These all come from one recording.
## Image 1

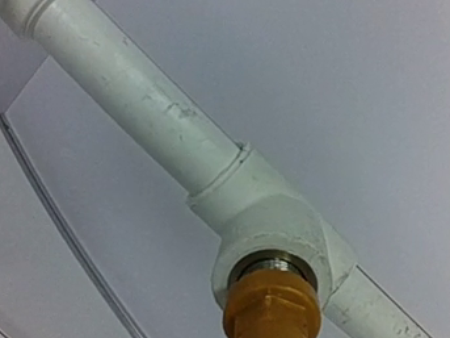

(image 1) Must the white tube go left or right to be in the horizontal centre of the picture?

right

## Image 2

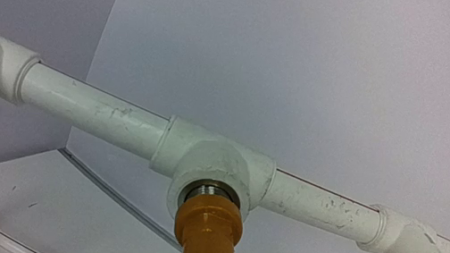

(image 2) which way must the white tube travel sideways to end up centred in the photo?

right

